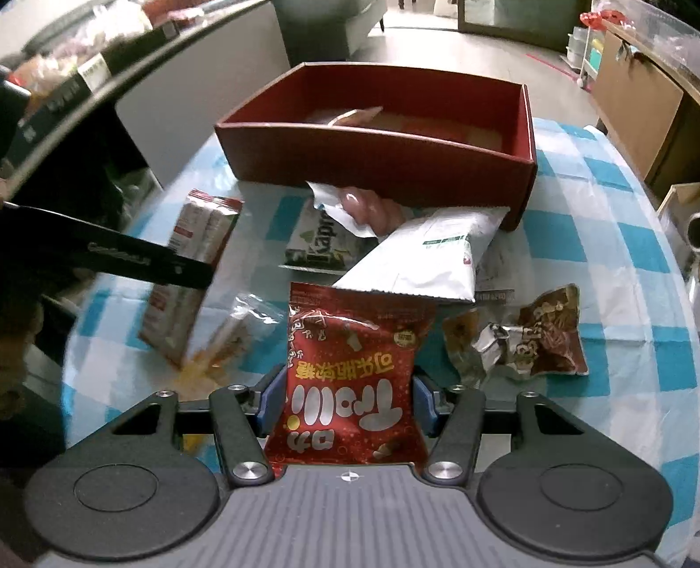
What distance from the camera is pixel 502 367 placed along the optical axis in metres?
0.187

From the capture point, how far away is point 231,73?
0.588m

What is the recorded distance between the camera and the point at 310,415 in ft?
0.406

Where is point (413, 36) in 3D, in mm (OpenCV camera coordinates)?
(333, -1307, 1357)

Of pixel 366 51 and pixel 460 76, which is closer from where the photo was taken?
pixel 460 76

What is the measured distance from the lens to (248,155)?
29.6 cm

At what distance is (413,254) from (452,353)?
69mm

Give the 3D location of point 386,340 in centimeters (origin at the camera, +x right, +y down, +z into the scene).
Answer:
(1.5, 2.3, 13.3)

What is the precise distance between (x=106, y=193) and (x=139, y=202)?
0.205 feet

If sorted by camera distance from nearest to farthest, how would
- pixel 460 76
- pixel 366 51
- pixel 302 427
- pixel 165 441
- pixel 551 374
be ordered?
1. pixel 165 441
2. pixel 302 427
3. pixel 551 374
4. pixel 460 76
5. pixel 366 51

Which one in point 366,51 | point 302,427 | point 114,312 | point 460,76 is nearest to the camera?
point 302,427

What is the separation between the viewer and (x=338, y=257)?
0.774 feet

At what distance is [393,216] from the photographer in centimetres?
23.5

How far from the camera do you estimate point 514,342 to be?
186mm

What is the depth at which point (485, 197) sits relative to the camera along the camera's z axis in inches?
9.29

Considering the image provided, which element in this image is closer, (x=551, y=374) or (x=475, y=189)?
(x=551, y=374)

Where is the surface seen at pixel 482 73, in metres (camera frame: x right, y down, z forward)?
(0.516, -0.828, 1.025)

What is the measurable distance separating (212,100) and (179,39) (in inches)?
6.23

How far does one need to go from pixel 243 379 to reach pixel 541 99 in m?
1.245

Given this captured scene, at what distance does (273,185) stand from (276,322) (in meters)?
0.156

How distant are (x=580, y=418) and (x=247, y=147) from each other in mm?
355

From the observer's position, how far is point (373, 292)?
0.463ft

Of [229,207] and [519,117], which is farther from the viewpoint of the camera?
[519,117]
